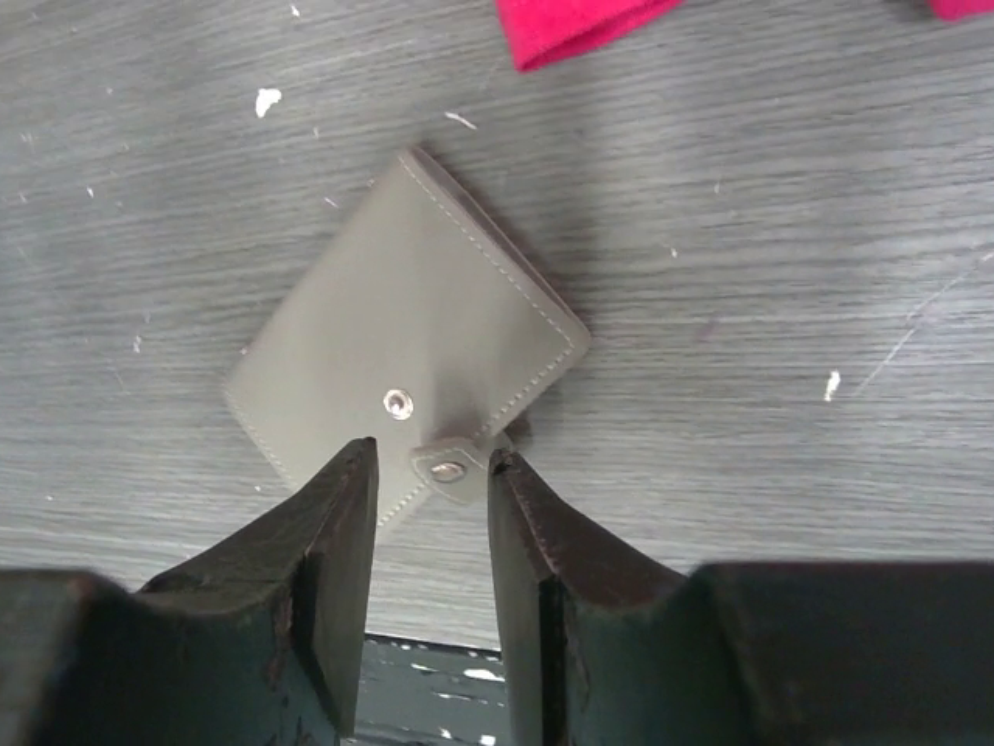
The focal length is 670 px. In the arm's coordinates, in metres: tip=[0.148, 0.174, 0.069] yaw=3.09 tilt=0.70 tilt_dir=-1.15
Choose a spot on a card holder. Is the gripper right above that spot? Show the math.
Card holder: at (421, 334)
Where the gripper would land: (482, 413)
Gap right in the image ≈ -0.019 m
Gap up in the image ≈ 0.020 m
Image right, in the arm's axes = (cos(yaw), sin(yaw)) = (cos(3.09), sin(3.09)) = (-0.999, 0.052)
Image up, in the arm's axes = (-sin(yaw), cos(yaw)) = (-0.052, -0.999)
Move = gap right × image right + gap up × image up = -0.019 × (-0.999, 0.052) + 0.020 × (-0.052, -0.999) = (0.018, -0.021) m
Goal = tip + move = (0.148, 0.174) + (0.018, -0.021) = (0.166, 0.153) m
Length of the move = √(0.018² + (-0.021)²) = 0.028 m
Lined up (within 0.02 m)? 0.028 ≥ 0.02, so no
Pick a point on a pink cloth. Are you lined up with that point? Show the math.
Pink cloth: at (573, 31)
Where the gripper would land: (482, 413)
Gap right in the image ≈ 0.020 m
Gap up in the image ≈ 0.095 m
Image right, in the arm's axes = (cos(yaw), sin(yaw)) = (cos(3.09), sin(3.09)) = (-0.999, 0.052)
Image up, in the arm's axes = (-sin(yaw), cos(yaw)) = (-0.052, -0.999)
Move = gap right × image right + gap up × image up = 0.020 × (-0.999, 0.052) + 0.095 × (-0.052, -0.999) = (-0.025, -0.094) m
Goal = tip + move = (0.148, 0.174) + (-0.025, -0.094) = (0.123, 0.080) m
Length of the move = √((-0.025)² + (-0.094)²) = 0.097 m
Lined up (within 0.02 m)? 0.097 ≥ 0.02, so no
